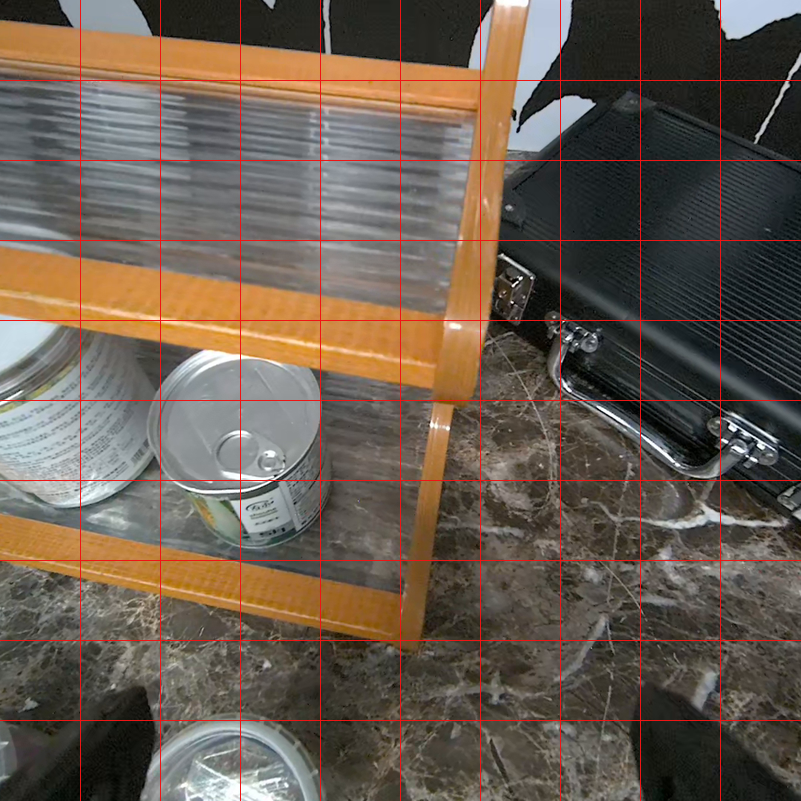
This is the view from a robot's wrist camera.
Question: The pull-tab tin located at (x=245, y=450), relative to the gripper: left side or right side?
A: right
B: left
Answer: B

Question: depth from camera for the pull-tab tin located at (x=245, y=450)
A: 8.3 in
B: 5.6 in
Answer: A

